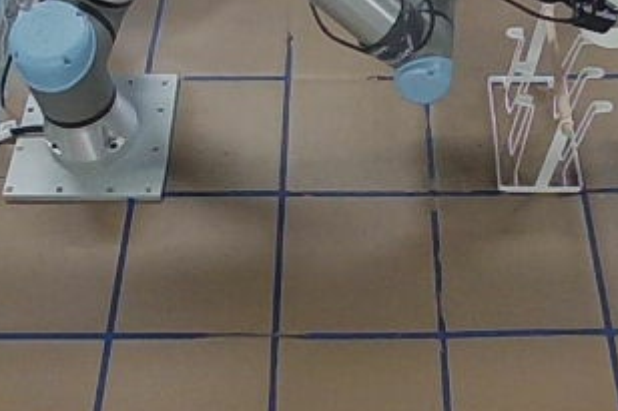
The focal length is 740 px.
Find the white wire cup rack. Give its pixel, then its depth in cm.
(536, 151), 120.7 cm
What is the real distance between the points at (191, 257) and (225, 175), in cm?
15.5
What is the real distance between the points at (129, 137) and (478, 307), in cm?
61.7
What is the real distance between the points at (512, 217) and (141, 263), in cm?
57.4
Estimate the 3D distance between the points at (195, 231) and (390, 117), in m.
0.379
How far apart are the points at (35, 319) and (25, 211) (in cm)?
19.3
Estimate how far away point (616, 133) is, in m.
1.228
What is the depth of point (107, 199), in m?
1.178
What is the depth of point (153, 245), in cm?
113.6
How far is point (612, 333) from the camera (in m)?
1.057
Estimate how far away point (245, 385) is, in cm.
102.5
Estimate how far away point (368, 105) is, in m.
1.264
